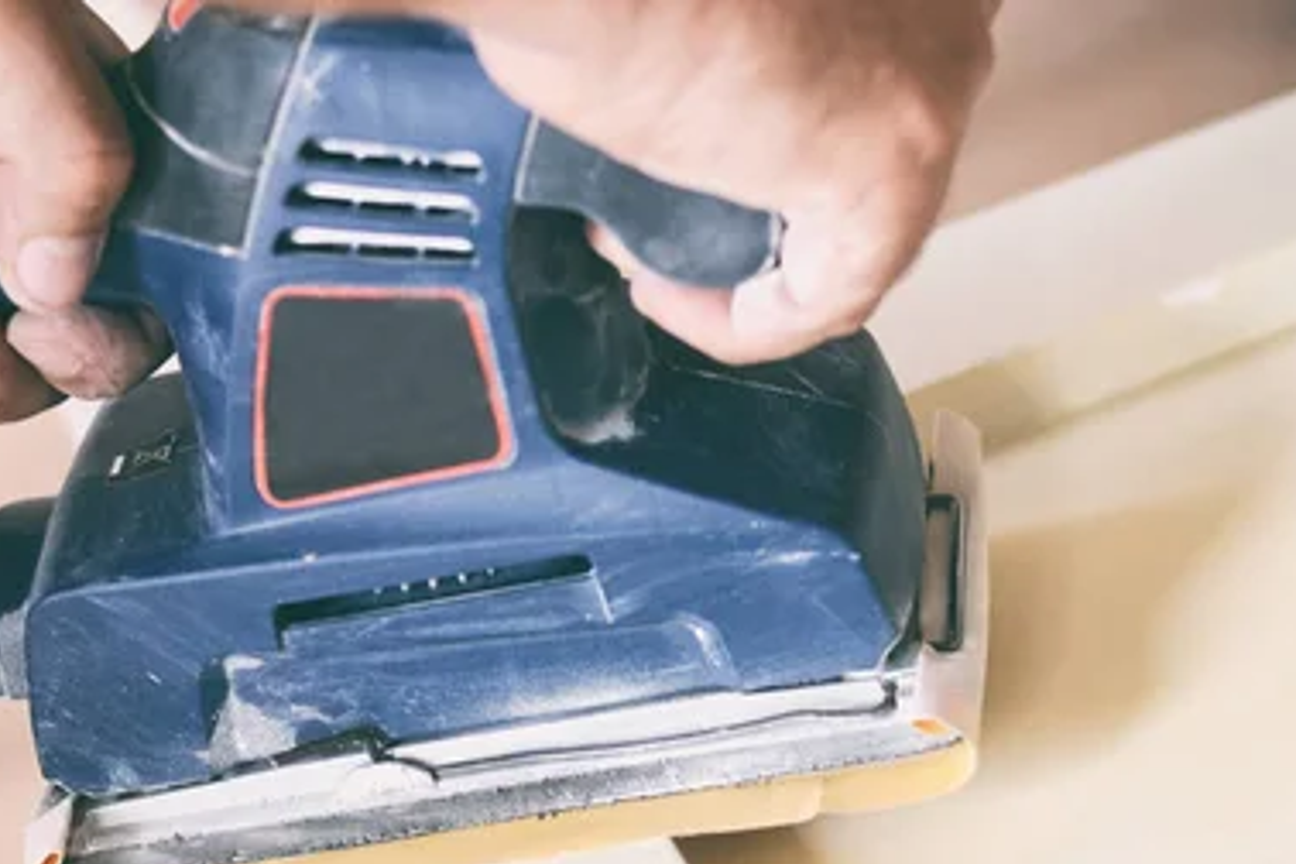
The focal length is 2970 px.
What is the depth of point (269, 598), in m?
0.57
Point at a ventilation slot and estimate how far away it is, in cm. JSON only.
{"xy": [430, 591], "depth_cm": 57.6}
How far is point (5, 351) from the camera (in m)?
0.58
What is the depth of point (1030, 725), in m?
0.62
